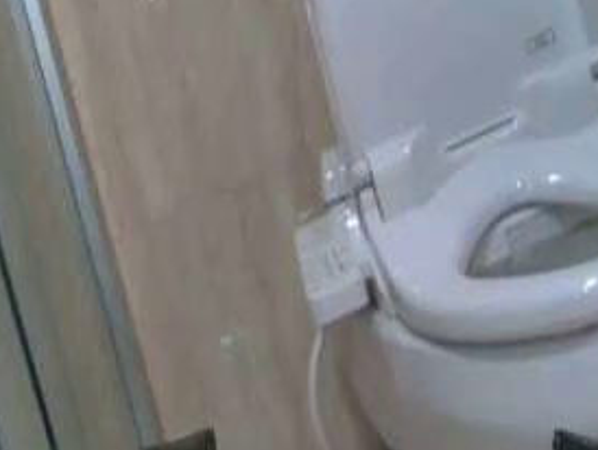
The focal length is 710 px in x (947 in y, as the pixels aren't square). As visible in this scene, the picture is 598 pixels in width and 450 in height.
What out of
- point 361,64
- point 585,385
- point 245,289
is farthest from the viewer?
point 245,289

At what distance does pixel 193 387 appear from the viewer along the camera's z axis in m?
1.232

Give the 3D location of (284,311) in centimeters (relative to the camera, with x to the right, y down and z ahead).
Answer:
(-2.2, 11.1, 123.8)

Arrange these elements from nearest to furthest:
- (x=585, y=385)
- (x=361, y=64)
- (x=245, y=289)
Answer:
(x=585, y=385), (x=361, y=64), (x=245, y=289)

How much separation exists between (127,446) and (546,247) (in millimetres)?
734

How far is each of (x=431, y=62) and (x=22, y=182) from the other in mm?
697

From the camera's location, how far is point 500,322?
0.632m

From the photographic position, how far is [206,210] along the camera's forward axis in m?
1.231

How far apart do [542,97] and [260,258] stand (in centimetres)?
52.5

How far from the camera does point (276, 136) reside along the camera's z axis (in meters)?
1.235

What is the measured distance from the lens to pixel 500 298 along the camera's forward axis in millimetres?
641

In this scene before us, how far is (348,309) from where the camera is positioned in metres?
0.768

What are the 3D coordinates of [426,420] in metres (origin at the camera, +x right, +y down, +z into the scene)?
(0.136, 0.153, 0.738)

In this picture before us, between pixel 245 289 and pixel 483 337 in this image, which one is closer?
pixel 483 337

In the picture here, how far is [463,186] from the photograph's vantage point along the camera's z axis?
0.916 m

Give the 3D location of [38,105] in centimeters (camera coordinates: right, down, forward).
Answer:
(-43.1, -15.0, 120.9)

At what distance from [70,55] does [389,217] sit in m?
0.619

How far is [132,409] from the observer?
122.0cm

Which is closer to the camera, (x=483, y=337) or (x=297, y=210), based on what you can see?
(x=483, y=337)

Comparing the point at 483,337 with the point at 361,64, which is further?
the point at 361,64

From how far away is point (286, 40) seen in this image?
123.3 centimetres

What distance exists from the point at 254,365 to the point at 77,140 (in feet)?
1.344

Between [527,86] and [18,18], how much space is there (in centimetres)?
81.9
